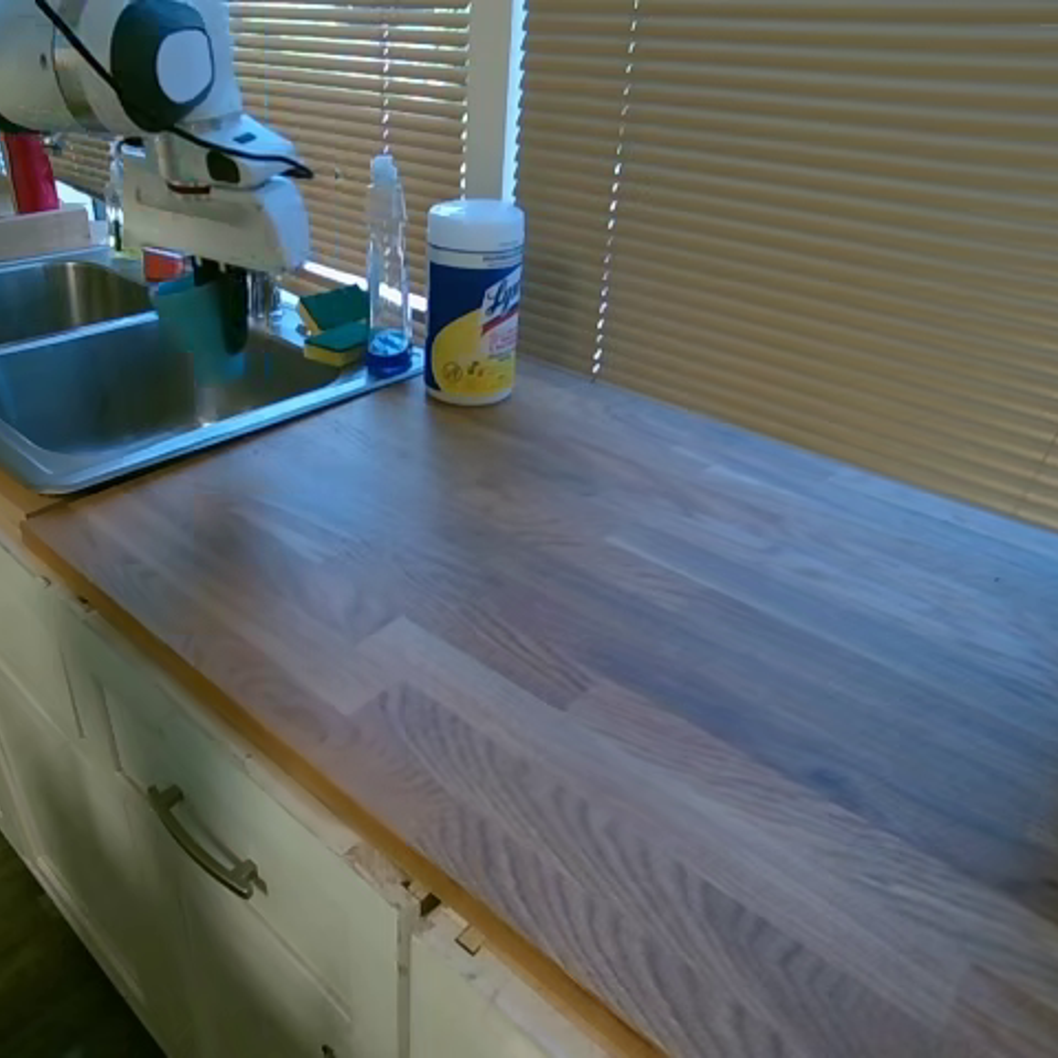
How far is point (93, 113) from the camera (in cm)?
62.1
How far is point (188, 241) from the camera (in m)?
0.801
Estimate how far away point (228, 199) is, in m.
0.740
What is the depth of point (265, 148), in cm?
71.8
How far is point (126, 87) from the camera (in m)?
0.598
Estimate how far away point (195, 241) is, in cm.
79.6
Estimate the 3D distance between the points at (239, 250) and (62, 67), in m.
0.205
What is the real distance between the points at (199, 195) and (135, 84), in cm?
15.1
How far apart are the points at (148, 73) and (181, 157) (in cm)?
11.7
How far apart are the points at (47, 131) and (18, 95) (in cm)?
3.4
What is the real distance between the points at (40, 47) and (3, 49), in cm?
3.2
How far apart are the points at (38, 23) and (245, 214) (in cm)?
20.3
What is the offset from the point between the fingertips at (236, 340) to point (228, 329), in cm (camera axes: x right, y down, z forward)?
-0.5, -0.6, -2.0
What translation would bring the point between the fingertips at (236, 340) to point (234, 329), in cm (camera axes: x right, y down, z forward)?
0.2, -0.6, -2.3
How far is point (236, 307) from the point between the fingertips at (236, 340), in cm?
4.4
